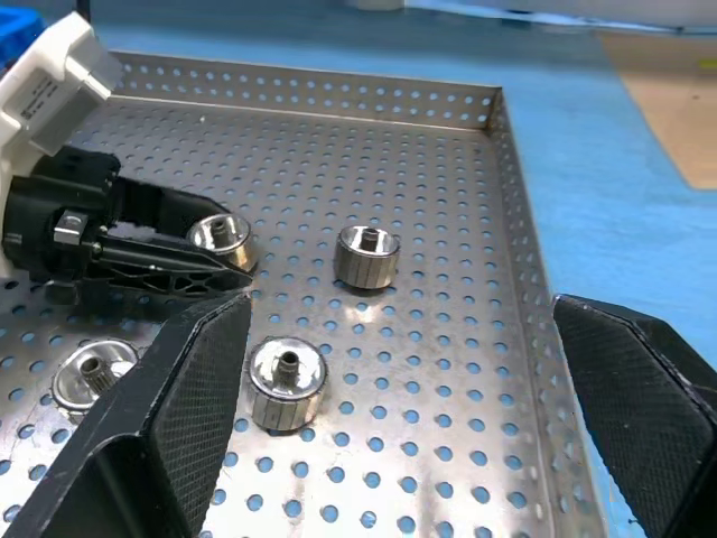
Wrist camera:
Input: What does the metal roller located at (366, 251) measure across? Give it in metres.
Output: That'd be about 0.03 metres.
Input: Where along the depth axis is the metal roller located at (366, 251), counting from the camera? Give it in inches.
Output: Its depth is about 9 inches.
